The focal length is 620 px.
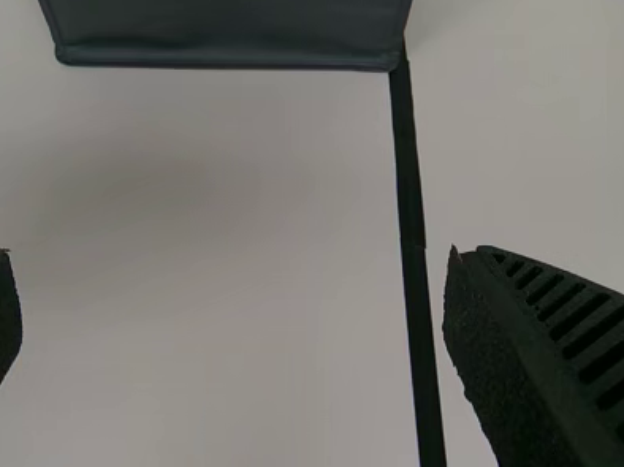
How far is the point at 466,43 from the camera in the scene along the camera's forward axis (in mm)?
557

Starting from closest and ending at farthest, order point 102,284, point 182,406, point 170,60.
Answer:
point 182,406 < point 102,284 < point 170,60

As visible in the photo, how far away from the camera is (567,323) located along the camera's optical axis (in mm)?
92

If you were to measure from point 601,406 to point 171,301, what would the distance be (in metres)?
0.390

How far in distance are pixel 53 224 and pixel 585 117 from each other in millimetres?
440

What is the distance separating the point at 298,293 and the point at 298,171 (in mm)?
101

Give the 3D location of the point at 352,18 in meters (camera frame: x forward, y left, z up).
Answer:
(0.494, -0.032, 0.171)

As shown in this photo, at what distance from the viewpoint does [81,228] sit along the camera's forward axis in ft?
1.514

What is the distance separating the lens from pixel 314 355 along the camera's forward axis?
43.4 cm

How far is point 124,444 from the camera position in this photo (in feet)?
1.316

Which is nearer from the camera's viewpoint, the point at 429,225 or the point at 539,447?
the point at 539,447

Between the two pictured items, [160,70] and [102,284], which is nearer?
[102,284]

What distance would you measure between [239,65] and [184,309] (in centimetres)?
21.7

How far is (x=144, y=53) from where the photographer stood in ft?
1.692

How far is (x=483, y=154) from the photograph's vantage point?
51.0 centimetres

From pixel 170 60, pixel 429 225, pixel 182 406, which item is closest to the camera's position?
pixel 182 406

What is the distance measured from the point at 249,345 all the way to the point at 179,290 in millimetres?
65

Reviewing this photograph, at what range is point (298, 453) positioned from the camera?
407 mm

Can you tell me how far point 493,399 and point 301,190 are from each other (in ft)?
1.300

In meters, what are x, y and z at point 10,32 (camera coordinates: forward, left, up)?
(0.534, 0.269, 0.179)

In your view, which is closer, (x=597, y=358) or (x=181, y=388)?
(x=597, y=358)

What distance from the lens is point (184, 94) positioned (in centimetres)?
51.7

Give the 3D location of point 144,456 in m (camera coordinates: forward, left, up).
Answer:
(0.399, 0.109, -0.145)
